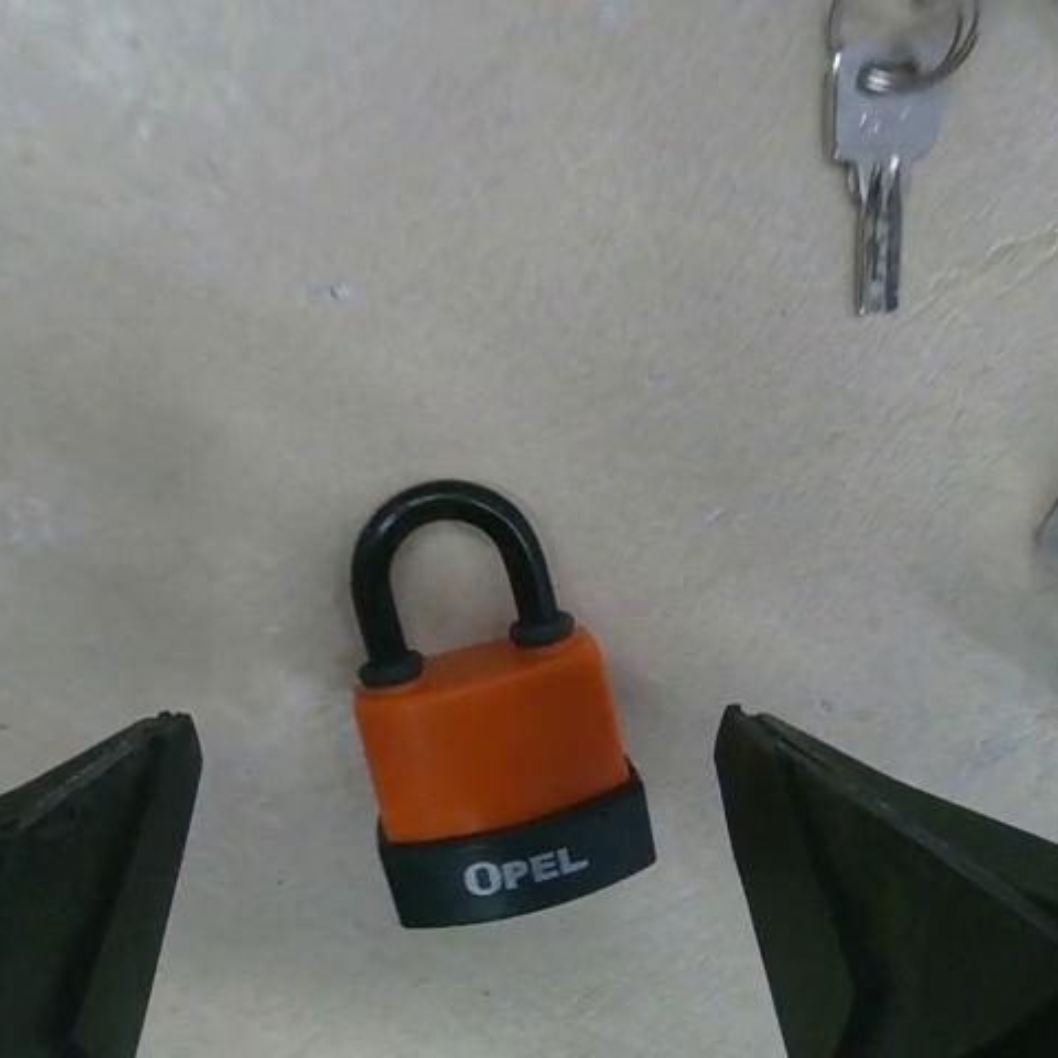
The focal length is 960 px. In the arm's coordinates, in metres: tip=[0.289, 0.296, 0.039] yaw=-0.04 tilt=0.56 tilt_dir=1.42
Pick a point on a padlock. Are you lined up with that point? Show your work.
Padlock: at (503, 772)
Where the gripper would land: (458, 701)
Offset right in the picture ≈ 0.006 m
Offset up in the picture ≈ -0.012 m
Picture right, in the arm's axes = (cos(yaw), sin(yaw)) = (cos(-0.04), sin(-0.04)) = (0.999, -0.040)
Picture up, in the arm's axes = (-sin(yaw), cos(yaw)) = (0.040, 0.999)
Move = offset right × picture right + offset up × picture up = 0.006 × (0.999, -0.040) + (-0.012) × (0.040, 0.999) = (0.006, -0.012) m
New position = tip + move = (0.289, 0.296) + (0.006, -0.012) = (0.295, 0.284) m
Length of the move = √(0.006² + (-0.012)²) = 0.013 m
Lined up (within 0.02 m)? 0.013 < 0.02, so yes
